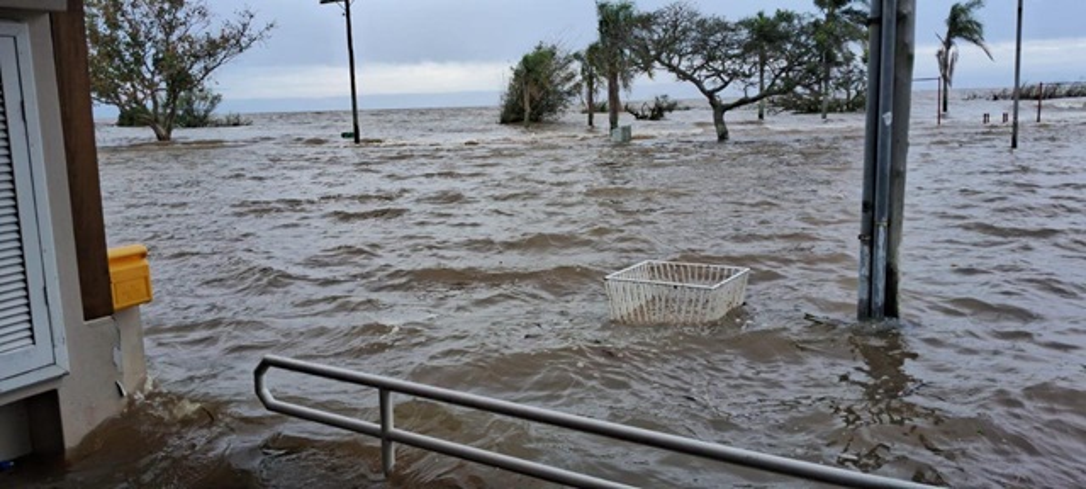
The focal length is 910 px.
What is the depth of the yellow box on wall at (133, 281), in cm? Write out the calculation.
Edge pixels: (126, 244), (134, 306)
Physical span ~ 36.7 cm
Apparent span = sqrt((134 - 126)**2 + (306 - 244)**2) = 63 px
Depth = focal length * physical span / apparent span = 910 * 36.7 / 63 = 530.1 cm
